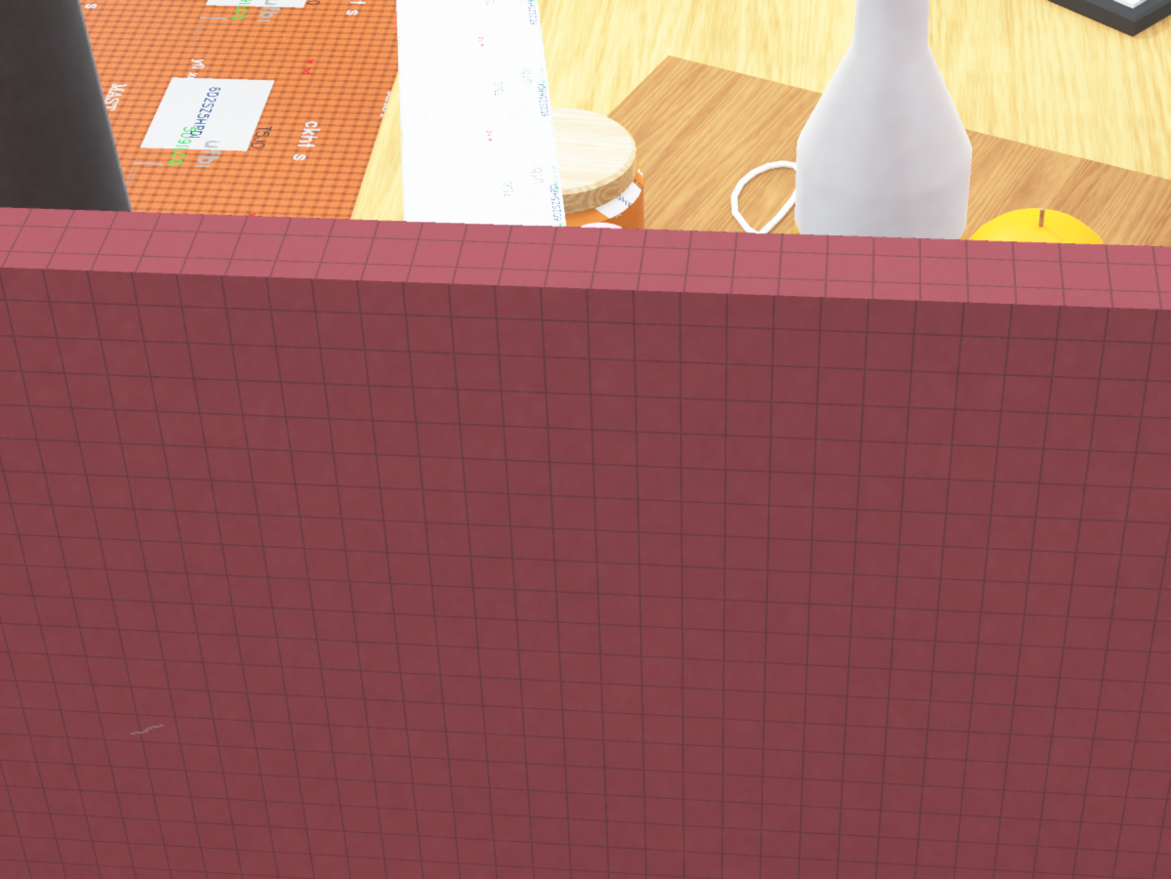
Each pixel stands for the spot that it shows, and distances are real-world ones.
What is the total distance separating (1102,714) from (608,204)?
2.388ft

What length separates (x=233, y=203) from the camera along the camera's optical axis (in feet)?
8.28

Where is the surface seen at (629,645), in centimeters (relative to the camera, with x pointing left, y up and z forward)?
(-0.9, -4.3, 49.6)

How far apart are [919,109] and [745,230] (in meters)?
0.32

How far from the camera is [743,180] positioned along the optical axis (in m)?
1.36

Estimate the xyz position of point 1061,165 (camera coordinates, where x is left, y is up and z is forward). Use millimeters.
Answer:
(-272, 157, 1367)

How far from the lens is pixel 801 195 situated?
3.430 feet

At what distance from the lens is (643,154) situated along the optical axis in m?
1.39

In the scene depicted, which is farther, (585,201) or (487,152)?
(585,201)

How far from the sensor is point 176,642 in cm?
50.9

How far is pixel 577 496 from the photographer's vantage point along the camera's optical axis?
1.548 ft

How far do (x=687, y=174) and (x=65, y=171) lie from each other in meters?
0.65

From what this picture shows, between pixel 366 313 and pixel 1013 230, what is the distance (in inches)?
30.92

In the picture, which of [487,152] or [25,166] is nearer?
[25,166]

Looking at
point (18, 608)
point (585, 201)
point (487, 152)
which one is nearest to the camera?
point (18, 608)

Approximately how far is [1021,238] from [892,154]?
0.19 m

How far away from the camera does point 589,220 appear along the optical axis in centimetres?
118.9

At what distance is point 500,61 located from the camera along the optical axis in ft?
2.99

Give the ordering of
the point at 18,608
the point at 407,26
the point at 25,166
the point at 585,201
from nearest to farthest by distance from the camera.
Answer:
1. the point at 18,608
2. the point at 25,166
3. the point at 407,26
4. the point at 585,201

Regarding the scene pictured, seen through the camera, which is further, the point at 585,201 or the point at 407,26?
the point at 585,201

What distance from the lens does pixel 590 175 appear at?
118.8cm

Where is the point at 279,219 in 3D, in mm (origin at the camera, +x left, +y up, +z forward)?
(59, 42, 460)

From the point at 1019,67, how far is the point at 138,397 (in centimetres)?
106.9
